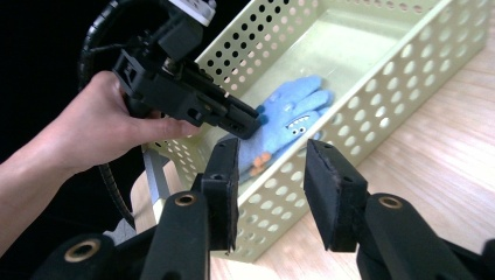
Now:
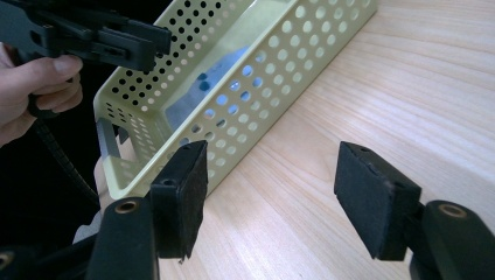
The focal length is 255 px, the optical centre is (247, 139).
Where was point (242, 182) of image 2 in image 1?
[311, 240]
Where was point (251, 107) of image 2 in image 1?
hidden
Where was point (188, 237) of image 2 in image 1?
on the gripper
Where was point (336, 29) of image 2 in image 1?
[438, 68]
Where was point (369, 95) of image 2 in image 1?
[485, 153]
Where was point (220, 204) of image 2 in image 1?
[281, 263]
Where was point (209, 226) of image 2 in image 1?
out of view
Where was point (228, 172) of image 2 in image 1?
[291, 224]
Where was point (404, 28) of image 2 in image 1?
out of view
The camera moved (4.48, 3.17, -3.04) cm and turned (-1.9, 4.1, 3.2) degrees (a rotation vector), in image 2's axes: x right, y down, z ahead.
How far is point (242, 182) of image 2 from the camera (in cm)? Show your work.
Match in image 1: (311, 240)
Lens distortion: small
With the camera's turn undone = (311, 240) rotated by (1.9, -4.1, -3.2) degrees = (296, 226)
Disparity in x = 296 - 242 = 54 px
Pixels from centre = 296 - 247 = 49 px
Depth = (focal length · move right - pixels from centre · move ahead) / disparity = (255 · 4.48 - 49 · (-3.04)) / 54 = (1142.4 - (-148.96)) / 54 = 1291.36 / 54 = 23.9 cm
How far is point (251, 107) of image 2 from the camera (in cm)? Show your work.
Match in image 1: hidden, so can't triangulate
Estimated depth ≈ 22.5 cm
